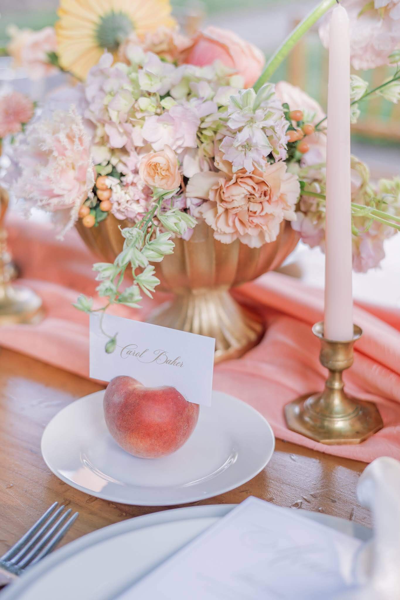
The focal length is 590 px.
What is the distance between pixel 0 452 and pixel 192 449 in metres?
0.19

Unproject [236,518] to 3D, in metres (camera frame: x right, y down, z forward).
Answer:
(0.02, 0.14, 0.39)

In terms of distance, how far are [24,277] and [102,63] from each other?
1.78ft

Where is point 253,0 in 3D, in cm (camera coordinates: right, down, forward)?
(70, -398, 784)

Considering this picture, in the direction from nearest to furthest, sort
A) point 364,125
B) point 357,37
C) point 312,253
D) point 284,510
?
point 284,510 → point 357,37 → point 312,253 → point 364,125

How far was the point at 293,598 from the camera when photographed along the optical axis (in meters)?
0.33

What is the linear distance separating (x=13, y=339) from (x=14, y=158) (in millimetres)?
251

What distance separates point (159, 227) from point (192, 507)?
0.92ft

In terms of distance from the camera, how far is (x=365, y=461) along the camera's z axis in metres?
0.55

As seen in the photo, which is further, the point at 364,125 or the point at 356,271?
the point at 364,125

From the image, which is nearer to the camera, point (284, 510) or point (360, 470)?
point (284, 510)

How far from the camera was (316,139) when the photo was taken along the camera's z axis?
0.63 m

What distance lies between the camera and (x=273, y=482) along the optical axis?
20.5 inches

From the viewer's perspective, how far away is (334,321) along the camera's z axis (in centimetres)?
57

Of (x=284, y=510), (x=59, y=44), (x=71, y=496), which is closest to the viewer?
(x=284, y=510)

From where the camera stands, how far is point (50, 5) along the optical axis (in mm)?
7320

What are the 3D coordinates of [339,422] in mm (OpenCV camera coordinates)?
(141, 123, 593)

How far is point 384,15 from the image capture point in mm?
572

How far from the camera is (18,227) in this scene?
1.10m

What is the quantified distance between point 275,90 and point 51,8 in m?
7.27

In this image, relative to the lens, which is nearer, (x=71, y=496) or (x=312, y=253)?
(x=71, y=496)

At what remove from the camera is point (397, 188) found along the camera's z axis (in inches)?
24.5

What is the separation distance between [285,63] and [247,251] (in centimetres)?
205
